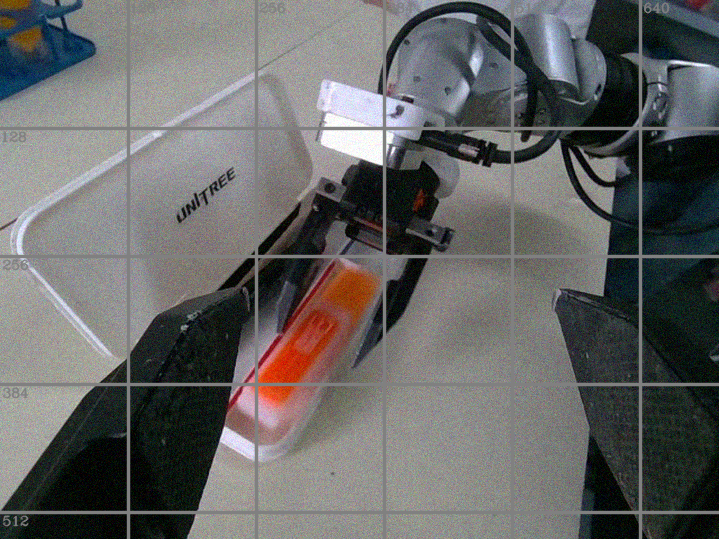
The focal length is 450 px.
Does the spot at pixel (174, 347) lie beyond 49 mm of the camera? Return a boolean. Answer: True
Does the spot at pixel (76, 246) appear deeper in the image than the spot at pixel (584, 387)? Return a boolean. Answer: True
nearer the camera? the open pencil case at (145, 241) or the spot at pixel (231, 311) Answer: The spot at pixel (231, 311).
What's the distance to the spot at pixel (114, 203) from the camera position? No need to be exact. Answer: It's about 216 mm away.
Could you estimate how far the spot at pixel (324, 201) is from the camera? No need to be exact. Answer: Estimated at 248 mm.
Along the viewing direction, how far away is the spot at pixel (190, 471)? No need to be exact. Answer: The camera is 69 mm from the spot at pixel (190, 471).
